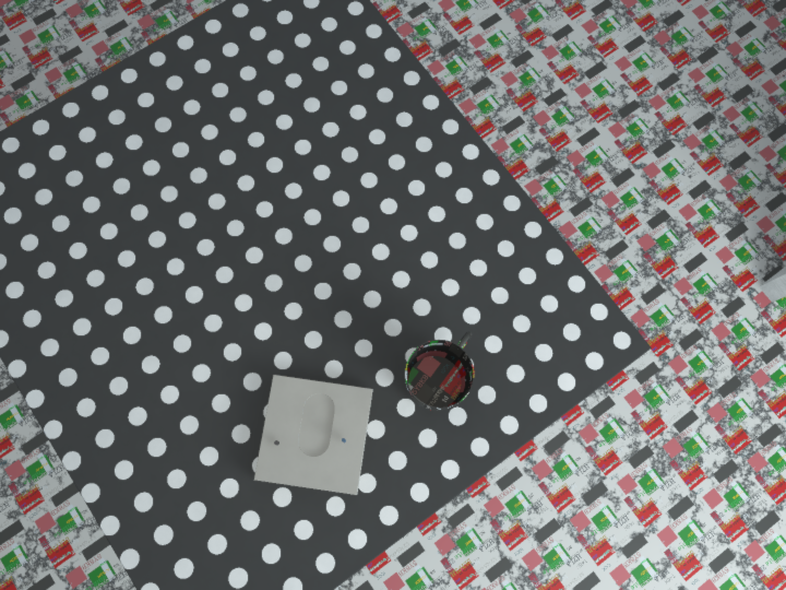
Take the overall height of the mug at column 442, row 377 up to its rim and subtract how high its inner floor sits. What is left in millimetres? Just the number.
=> 98
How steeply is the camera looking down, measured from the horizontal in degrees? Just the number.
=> 76
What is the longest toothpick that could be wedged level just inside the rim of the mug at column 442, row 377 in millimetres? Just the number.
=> 96
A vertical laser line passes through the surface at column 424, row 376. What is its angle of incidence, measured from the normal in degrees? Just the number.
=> 0
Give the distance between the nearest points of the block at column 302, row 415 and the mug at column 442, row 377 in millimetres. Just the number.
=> 51
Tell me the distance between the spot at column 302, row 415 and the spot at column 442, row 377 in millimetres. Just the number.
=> 223
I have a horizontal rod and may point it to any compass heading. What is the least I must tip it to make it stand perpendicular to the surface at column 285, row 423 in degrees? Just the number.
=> 90
